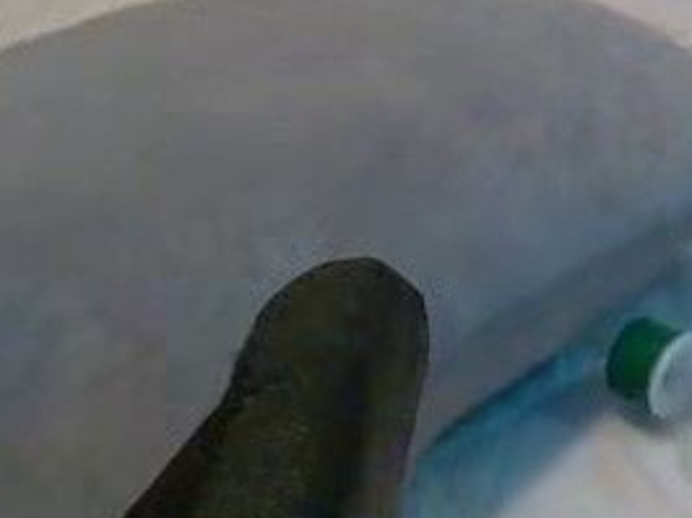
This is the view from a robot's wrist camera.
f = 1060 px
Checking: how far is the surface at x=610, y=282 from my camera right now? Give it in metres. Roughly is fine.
0.35 m.
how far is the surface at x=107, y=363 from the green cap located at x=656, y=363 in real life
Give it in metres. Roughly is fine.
0.18 m.
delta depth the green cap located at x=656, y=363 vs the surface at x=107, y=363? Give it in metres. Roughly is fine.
0.09 m.
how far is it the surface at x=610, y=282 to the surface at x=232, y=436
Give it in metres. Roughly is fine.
0.29 m.
